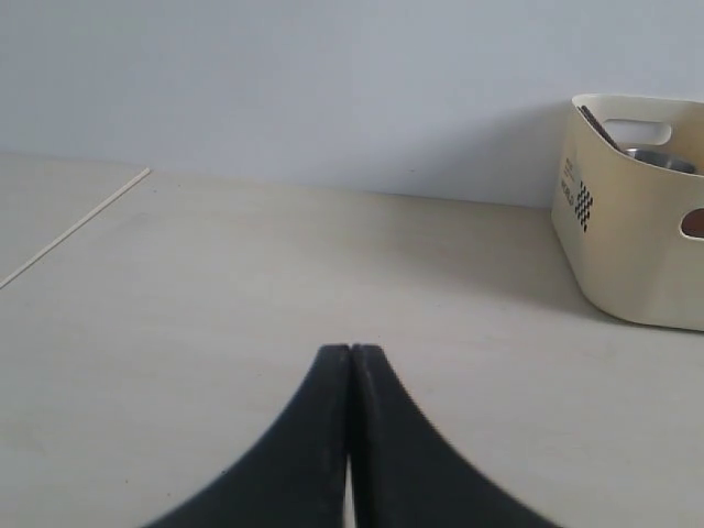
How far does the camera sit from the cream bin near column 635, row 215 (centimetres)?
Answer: 42.5
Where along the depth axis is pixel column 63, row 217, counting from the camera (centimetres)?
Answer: 58.7
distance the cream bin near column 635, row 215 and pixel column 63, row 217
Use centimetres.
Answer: 55.4
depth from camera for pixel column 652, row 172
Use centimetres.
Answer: 40.1
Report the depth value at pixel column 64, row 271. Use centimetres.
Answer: 49.9
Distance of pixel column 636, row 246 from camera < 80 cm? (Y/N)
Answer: Y
